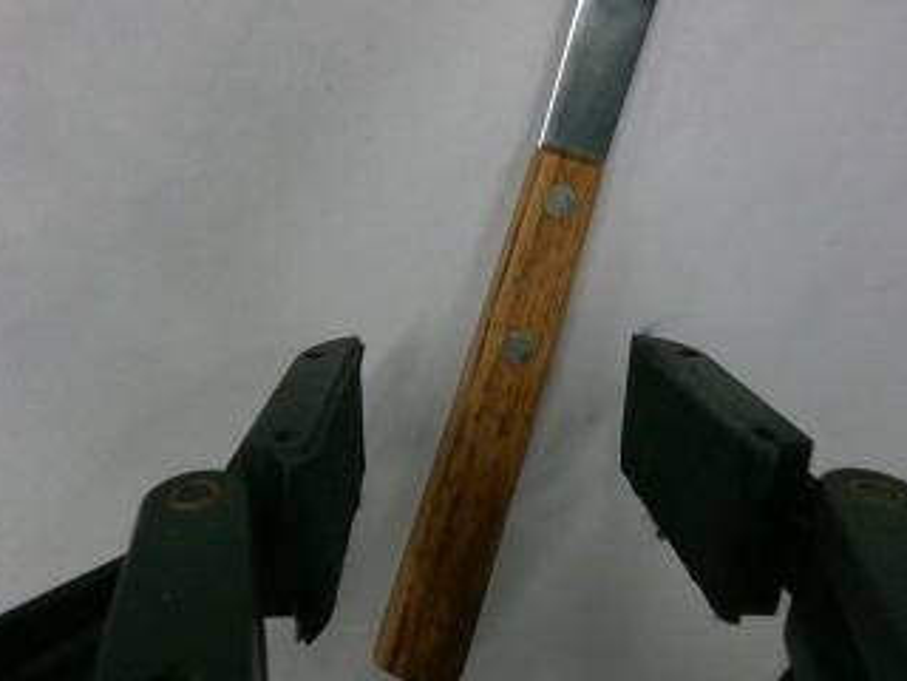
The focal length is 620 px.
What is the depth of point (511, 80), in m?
0.119
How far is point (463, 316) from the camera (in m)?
0.119
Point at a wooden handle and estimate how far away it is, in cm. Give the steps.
Pixel: (435, 605)
Opposite edges: (455, 408), (531, 430)
Span in pixels = √((531 - 455)² + (430 - 408)²) = 79 px
Physical span ≈ 1.5 cm
Distance from the camera = focal length · physical span / span in pixels = 620 · 1.5 / 79 = 11.8 cm
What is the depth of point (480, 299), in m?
0.119
